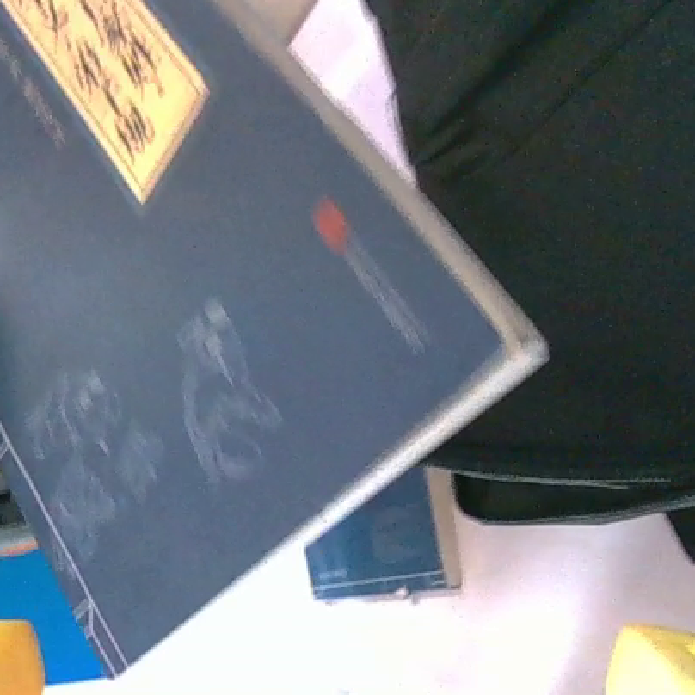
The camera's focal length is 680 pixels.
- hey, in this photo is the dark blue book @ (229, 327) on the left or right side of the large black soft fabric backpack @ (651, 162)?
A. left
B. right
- A
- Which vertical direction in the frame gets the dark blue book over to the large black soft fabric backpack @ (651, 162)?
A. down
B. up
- B
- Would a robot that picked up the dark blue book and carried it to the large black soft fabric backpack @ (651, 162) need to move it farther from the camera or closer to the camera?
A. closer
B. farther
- B
